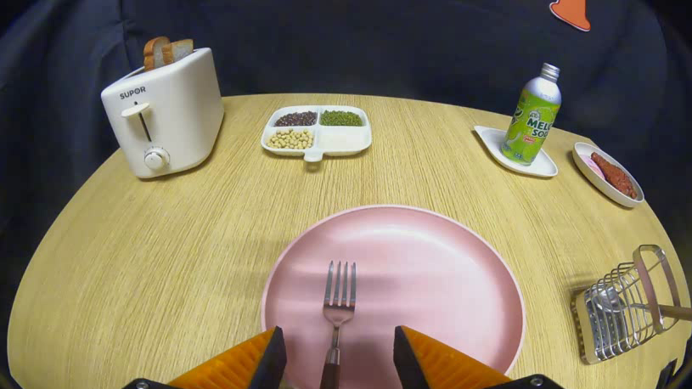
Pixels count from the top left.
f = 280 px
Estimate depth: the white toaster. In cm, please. 26.6 cm
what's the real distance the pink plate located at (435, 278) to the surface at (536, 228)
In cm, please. 16.6 cm
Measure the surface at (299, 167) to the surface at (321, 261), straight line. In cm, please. 16.4 cm
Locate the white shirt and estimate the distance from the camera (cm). There isn't a white shirt in this view.
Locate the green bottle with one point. (532, 116)
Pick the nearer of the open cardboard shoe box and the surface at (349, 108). No open cardboard shoe box in view, so I can't say.
